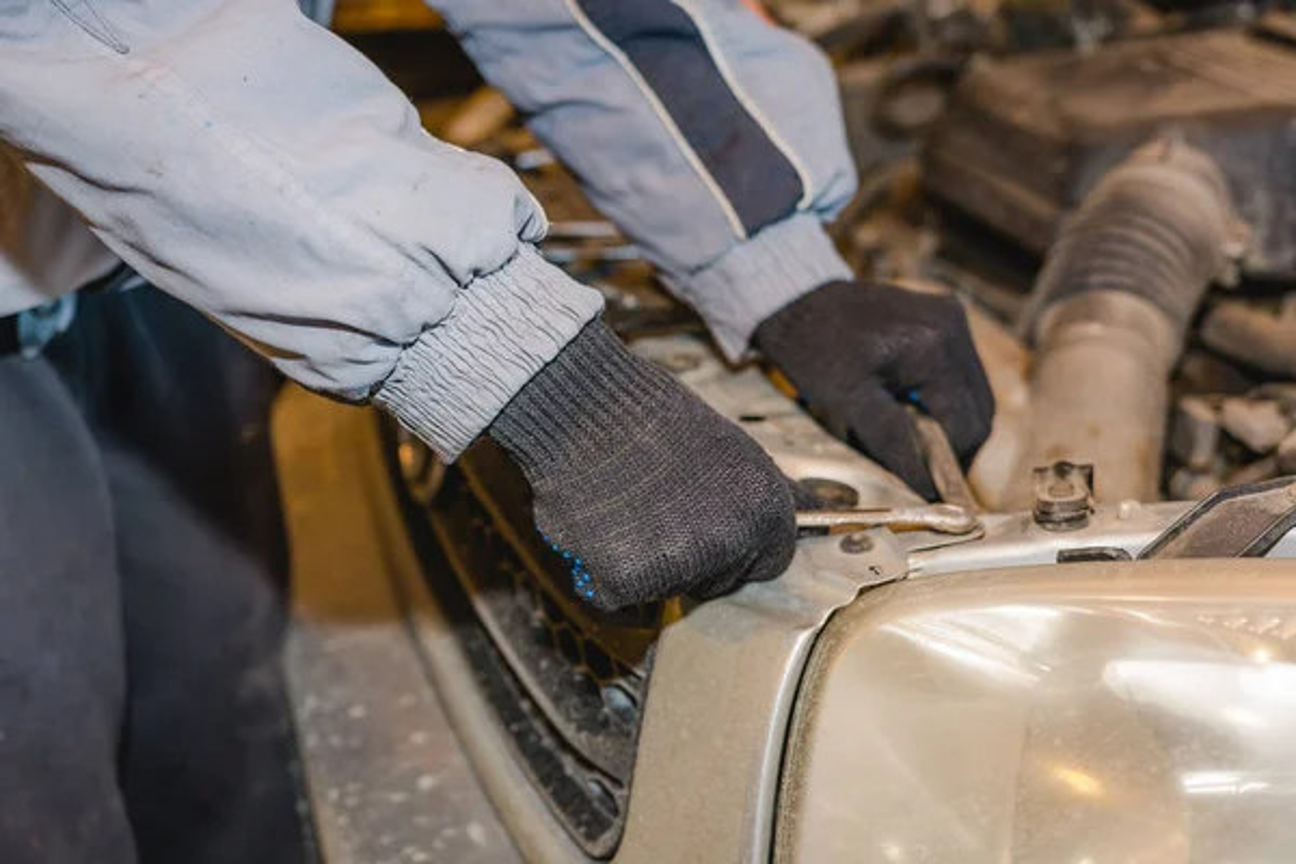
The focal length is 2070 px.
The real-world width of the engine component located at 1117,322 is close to 100 millimeters.
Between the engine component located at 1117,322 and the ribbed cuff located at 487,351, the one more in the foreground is the ribbed cuff.
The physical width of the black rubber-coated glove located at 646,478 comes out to 102 millimeters.
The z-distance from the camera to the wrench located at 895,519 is 975 millimeters.
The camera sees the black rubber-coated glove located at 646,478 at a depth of 961 millimeters.
